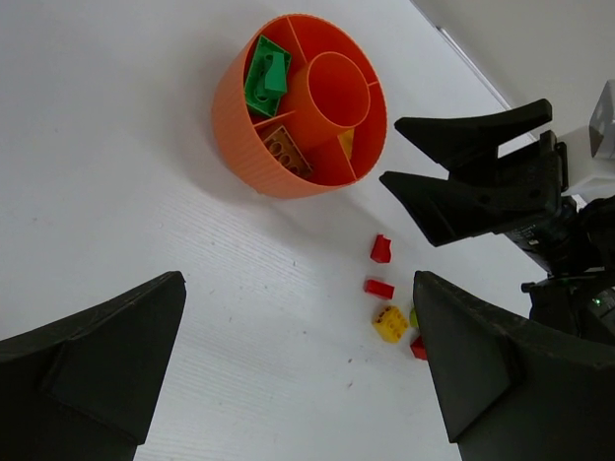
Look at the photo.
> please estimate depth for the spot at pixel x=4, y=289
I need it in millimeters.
274 millimeters.
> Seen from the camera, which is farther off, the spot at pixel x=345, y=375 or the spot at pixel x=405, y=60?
The spot at pixel x=405, y=60.
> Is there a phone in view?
No.
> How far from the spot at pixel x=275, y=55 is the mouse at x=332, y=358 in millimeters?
Not visible.
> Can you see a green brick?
Yes.
